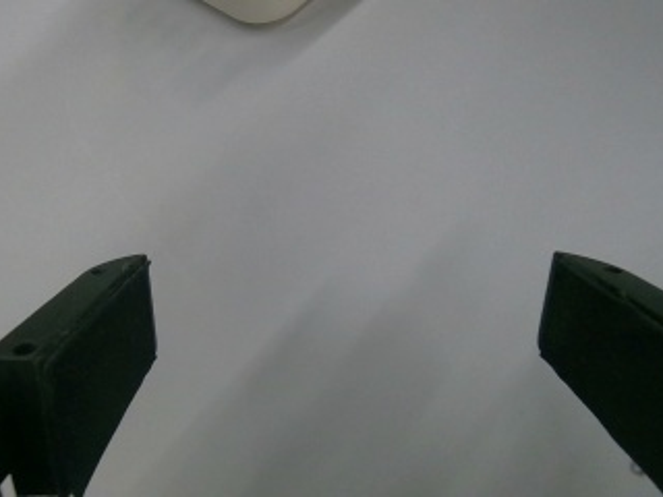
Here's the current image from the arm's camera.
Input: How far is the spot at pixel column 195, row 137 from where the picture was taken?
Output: 18.1 cm
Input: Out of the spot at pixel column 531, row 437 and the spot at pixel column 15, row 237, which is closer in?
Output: the spot at pixel column 531, row 437
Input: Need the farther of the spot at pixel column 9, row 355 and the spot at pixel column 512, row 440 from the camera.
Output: the spot at pixel column 512, row 440
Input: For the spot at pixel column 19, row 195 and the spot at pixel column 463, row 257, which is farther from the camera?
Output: the spot at pixel column 19, row 195
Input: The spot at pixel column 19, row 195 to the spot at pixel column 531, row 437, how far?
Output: 20.5 cm
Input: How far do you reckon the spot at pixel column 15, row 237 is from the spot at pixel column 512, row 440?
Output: 18.8 cm
